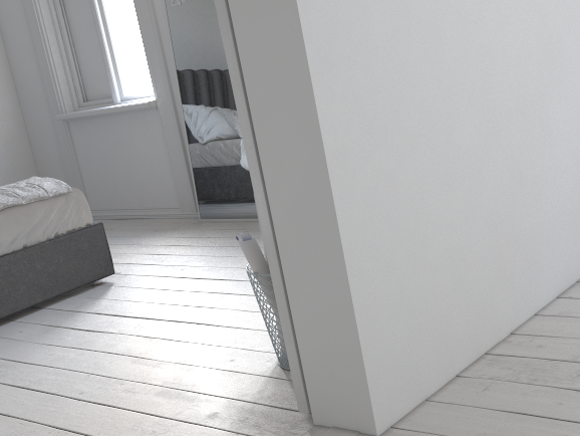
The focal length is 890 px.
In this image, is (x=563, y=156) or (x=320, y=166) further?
(x=563, y=156)

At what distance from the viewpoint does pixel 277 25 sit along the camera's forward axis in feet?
7.18

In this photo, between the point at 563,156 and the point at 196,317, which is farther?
the point at 196,317

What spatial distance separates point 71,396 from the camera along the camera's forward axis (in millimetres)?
3124

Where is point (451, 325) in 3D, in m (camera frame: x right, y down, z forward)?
(0.48, 0.32, 2.62)

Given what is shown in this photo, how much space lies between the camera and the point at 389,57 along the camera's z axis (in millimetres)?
2404

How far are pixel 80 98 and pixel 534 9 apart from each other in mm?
4476

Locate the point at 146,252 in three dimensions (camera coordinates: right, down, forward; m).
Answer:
(-0.85, 0.20, 5.28)

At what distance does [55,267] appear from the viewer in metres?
4.46

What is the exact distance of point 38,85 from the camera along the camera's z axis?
693cm

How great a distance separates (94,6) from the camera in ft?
20.8

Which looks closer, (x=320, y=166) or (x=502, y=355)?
(x=320, y=166)

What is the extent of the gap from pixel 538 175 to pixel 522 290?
1.34 feet

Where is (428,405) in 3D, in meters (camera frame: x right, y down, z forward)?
(0.39, 0.53, 2.47)

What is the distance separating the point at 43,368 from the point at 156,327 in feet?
1.59

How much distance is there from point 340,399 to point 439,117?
33.8 inches

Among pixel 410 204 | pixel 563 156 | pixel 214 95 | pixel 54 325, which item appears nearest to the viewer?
pixel 410 204

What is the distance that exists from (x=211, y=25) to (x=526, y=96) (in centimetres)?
292

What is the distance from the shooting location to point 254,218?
5578 mm

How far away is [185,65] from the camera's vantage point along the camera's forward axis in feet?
18.7

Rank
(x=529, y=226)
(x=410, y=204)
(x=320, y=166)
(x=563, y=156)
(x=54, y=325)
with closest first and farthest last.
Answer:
1. (x=320, y=166)
2. (x=410, y=204)
3. (x=529, y=226)
4. (x=563, y=156)
5. (x=54, y=325)

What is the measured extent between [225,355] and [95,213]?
3.90 m

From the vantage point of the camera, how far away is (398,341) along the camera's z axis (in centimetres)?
242
